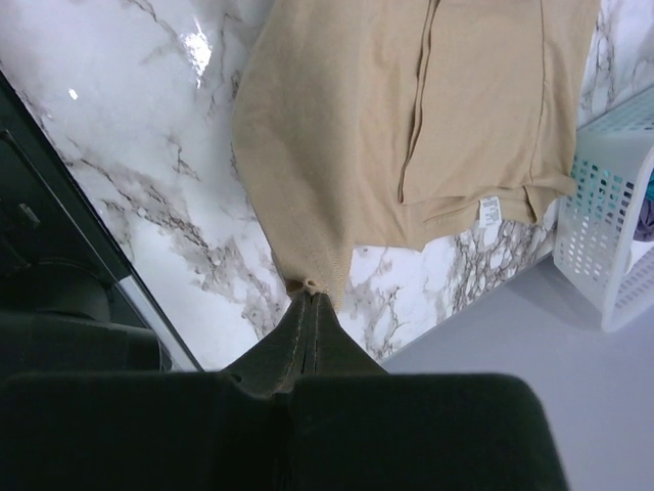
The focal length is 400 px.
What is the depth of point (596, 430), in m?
0.41
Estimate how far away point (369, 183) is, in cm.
33.7
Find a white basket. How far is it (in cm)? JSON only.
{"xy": [614, 159], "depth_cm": 37.7}
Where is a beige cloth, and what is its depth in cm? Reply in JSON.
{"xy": [386, 113], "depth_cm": 31.6}
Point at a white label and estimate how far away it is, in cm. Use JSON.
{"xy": [488, 205], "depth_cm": 41.2}
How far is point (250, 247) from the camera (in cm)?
31.3
